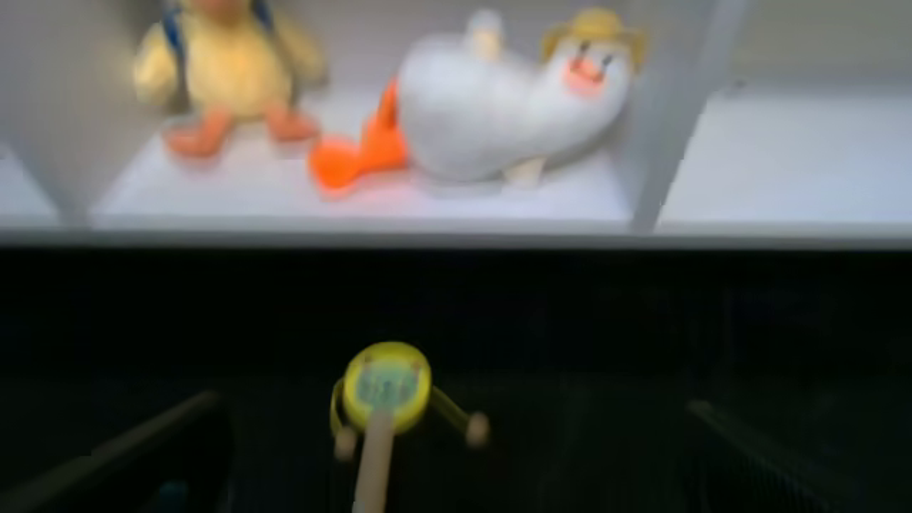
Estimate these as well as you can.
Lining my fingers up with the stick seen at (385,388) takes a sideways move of 40 mm to the left.
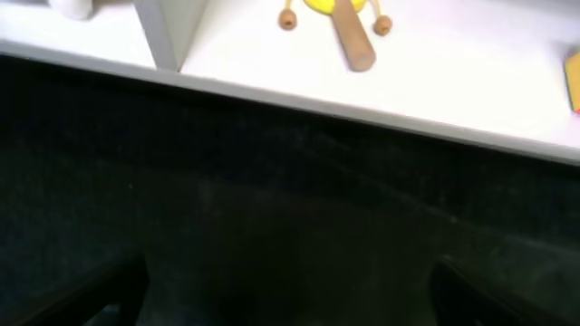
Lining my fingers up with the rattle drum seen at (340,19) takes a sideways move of 31 mm to the right.
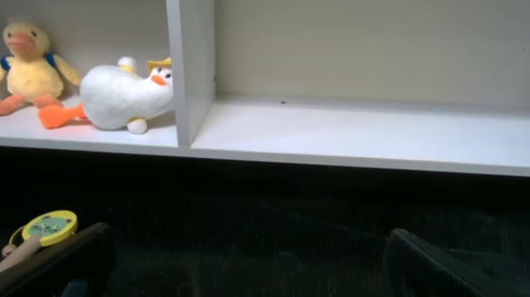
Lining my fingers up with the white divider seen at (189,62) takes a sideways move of 67 mm to the left.
